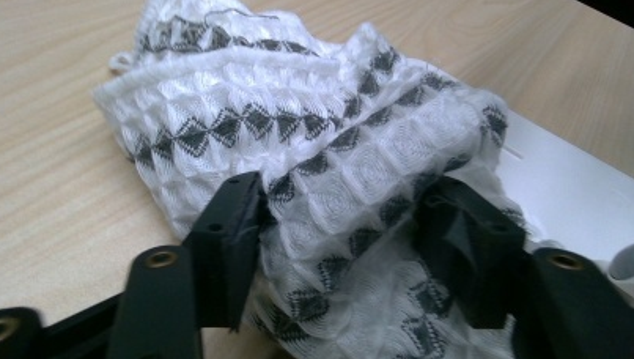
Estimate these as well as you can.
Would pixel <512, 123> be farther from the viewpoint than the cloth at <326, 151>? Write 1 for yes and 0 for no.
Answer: 1
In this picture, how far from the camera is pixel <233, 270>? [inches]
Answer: 2.8
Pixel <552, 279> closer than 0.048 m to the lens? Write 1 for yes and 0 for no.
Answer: 0
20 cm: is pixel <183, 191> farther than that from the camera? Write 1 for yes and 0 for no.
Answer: 0
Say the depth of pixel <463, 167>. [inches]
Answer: 3.6
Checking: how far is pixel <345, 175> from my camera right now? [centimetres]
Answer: 8.1
